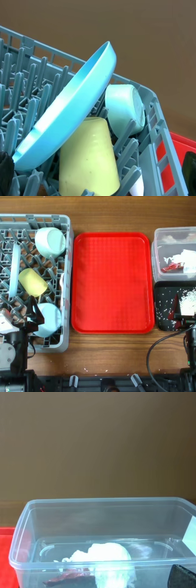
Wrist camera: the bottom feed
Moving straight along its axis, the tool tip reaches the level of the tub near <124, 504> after 289 millimetres.
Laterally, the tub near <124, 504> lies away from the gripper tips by 102 millimetres right.
